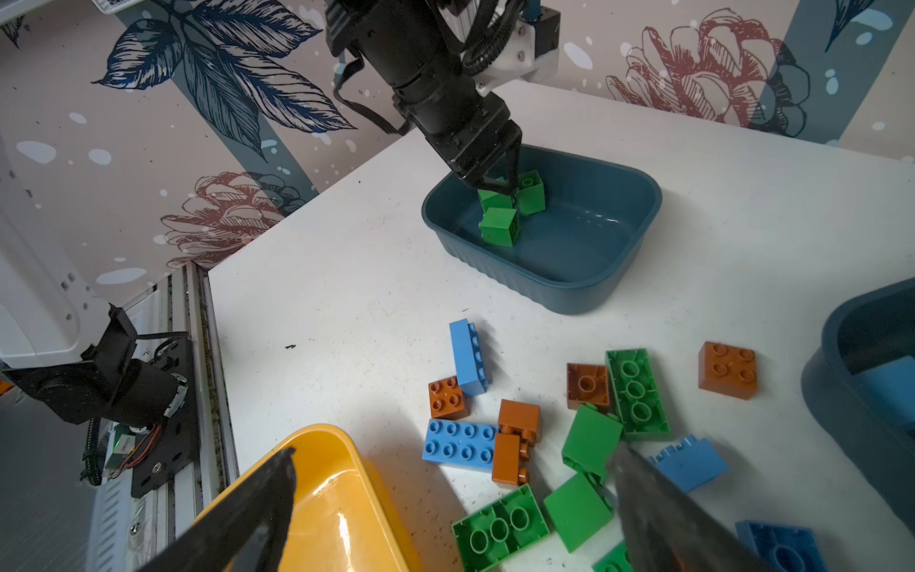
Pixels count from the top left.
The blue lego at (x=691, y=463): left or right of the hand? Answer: Right, judging by the image.
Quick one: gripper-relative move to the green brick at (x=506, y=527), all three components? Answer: 38 mm right, 165 mm down and 69 mm forward to reach the green brick at (x=506, y=527).
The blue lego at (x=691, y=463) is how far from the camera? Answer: It's 210 mm away.
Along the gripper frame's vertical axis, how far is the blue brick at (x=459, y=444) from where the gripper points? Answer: The TCP, moving up or down in the gripper's frame to center on the blue brick at (x=459, y=444), needs to go 150 mm down.
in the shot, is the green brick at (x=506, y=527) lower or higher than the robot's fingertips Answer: The green brick at (x=506, y=527) is lower in the shot.
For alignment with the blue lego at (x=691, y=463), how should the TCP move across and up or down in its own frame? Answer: In the gripper frame, pointing the fingers straight at the blue lego at (x=691, y=463) calls for a shift of 156 mm right and 107 mm down.
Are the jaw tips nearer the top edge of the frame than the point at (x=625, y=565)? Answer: Yes.
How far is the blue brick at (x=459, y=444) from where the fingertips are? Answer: 194 mm away.
